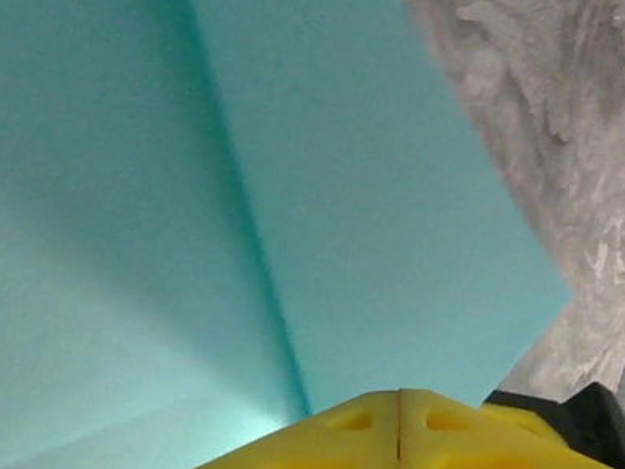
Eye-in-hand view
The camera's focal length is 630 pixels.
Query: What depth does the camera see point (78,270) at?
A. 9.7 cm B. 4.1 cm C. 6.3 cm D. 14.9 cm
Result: A
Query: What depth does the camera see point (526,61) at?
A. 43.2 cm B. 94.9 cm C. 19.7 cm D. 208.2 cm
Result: C
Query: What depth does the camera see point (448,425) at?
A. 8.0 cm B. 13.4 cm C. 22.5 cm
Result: A
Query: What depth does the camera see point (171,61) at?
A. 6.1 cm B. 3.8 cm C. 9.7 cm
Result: C
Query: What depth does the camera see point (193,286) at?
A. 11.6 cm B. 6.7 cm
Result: A
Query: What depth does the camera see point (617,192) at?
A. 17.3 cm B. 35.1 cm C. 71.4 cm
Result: B
